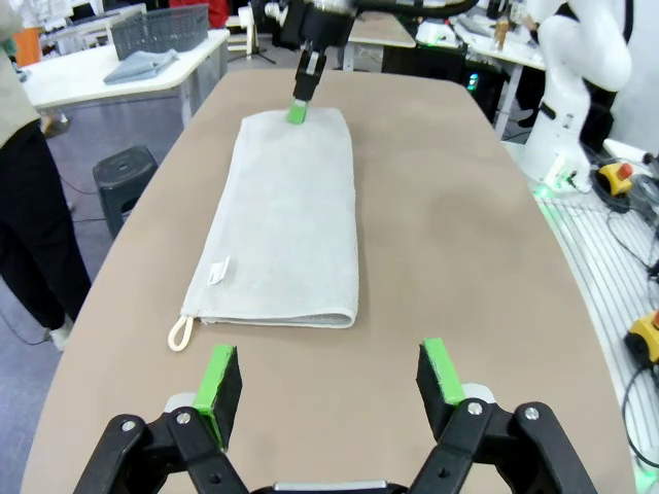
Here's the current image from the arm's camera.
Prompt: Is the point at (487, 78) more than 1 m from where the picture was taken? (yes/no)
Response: yes

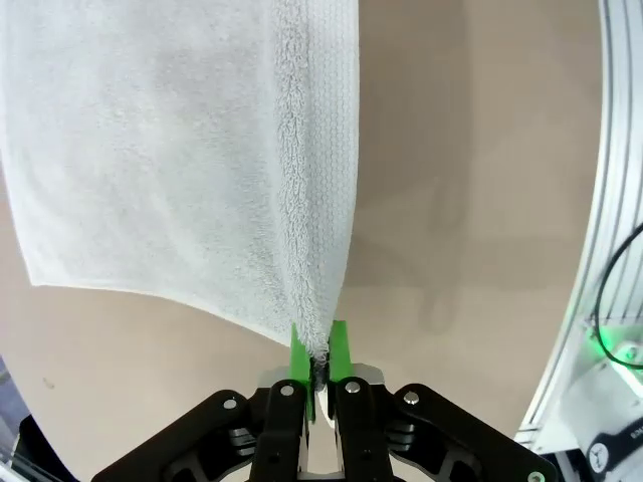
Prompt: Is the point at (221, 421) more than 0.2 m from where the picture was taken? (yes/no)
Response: no

